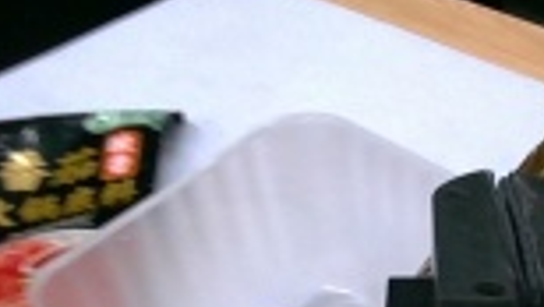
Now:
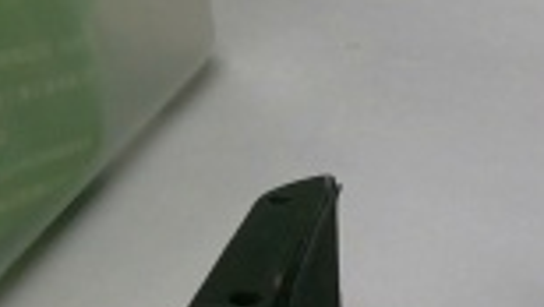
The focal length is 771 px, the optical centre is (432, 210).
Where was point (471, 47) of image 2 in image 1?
out of view
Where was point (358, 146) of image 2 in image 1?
out of view
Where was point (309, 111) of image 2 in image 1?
out of view
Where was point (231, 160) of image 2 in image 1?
out of view
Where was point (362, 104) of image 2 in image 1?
out of view
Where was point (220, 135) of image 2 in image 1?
out of view
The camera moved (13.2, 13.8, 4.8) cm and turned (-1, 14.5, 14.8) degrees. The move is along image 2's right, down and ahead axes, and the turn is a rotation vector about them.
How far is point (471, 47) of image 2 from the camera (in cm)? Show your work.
Same point in image 1: out of view, so can't triangulate
Depth by eye ≈ 22.3 cm
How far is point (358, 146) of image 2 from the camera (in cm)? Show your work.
Same point in image 1: out of view, so can't triangulate
Depth by eye ≈ 19.4 cm
